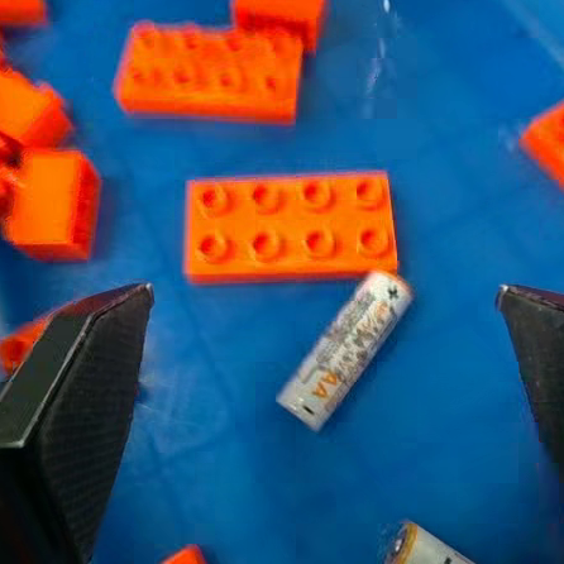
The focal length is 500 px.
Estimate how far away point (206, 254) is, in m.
0.15
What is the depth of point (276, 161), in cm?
17.1
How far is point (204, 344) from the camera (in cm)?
14.9
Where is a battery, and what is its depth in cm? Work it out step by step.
Position in the image: (349, 343)
Edge pixels: (296, 415), (398, 277)
Size in the image = √((398 − 296)² + (415 − 277)²) = 172 px
Actual size ≈ 4.8 cm
Distance from the camera = focal length × actual size ÷ size in the image = 500 × 4.8 ÷ 172 = 14.0 cm
